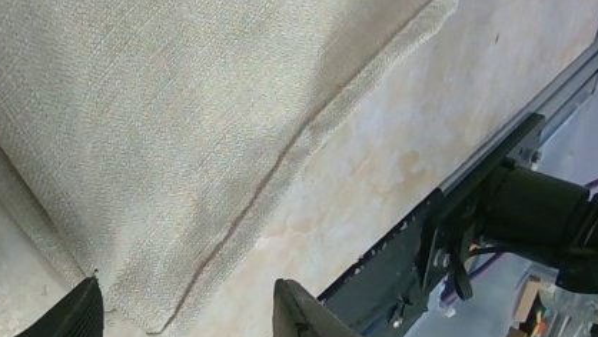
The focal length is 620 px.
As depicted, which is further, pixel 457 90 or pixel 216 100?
pixel 457 90

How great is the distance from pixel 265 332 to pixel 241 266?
0.056m

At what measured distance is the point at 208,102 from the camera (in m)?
0.190

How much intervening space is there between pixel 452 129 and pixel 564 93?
273 mm

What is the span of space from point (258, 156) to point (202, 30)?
0.198 feet

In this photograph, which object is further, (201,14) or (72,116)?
(201,14)

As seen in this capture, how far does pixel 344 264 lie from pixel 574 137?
0.500m

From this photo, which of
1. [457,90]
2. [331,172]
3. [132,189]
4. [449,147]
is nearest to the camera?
[132,189]

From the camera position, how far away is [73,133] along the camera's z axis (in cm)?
14.9

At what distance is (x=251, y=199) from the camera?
0.229m

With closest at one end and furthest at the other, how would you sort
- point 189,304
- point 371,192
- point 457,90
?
1. point 189,304
2. point 371,192
3. point 457,90

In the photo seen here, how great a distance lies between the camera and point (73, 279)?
16.6 centimetres

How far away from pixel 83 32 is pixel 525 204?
386 mm

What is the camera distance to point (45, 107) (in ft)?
0.457

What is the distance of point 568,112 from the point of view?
662mm

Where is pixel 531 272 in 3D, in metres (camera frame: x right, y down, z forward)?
(0.289, 0.134, 0.838)

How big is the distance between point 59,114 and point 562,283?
0.395 meters

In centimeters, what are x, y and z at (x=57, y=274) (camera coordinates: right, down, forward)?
(-6.7, 3.0, 16.3)

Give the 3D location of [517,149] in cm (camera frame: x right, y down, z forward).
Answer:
(16.4, -1.4, 51.5)

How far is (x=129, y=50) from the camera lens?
157 mm

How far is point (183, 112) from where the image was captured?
182mm

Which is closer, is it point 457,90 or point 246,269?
point 246,269

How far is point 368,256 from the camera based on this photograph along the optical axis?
36.3 centimetres
